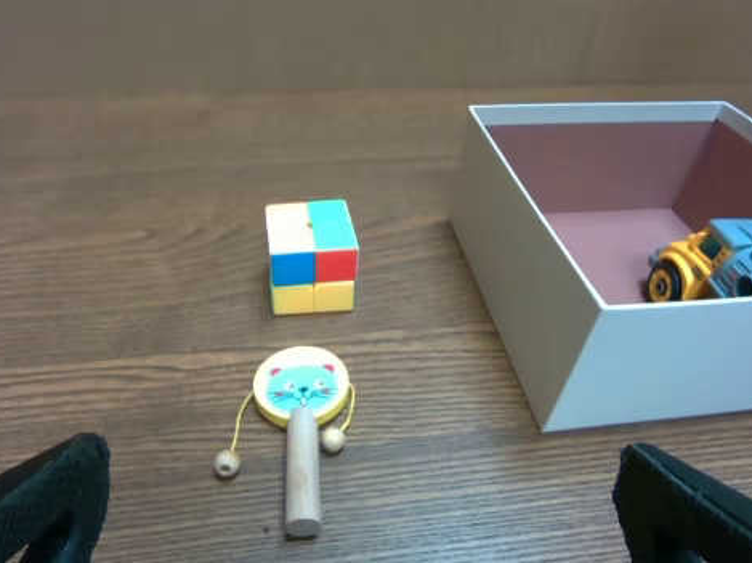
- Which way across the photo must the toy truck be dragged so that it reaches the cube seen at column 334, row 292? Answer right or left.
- left
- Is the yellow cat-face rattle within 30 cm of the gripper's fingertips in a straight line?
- yes
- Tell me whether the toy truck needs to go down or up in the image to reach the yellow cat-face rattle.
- down
